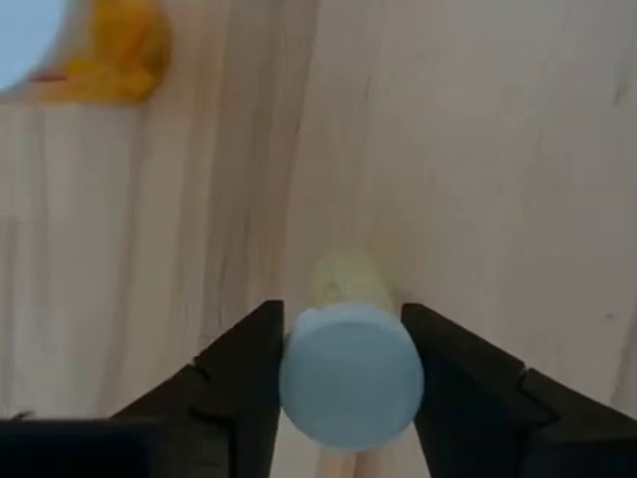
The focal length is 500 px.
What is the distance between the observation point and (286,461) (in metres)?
0.173

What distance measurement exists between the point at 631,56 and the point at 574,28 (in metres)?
0.019

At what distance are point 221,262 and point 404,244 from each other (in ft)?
0.194

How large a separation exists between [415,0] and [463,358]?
0.112 m

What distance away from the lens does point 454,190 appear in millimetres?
156

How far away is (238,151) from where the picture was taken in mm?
155

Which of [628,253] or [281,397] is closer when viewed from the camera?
[281,397]

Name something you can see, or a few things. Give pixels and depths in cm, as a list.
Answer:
- white cap (347,377): 8.6 cm

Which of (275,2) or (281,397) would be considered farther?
(275,2)

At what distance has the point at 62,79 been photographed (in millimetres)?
102

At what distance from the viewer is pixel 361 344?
0.085 m

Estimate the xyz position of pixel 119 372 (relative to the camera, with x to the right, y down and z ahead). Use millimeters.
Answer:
(-69, 46, 169)

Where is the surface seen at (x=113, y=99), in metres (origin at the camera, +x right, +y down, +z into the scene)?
(-0.057, -0.038, 0.136)

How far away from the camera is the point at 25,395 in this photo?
172 millimetres

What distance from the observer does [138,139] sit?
6.12 inches

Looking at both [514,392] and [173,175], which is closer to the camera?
[514,392]

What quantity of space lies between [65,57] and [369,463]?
15.2 centimetres

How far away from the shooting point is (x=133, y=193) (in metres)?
0.159
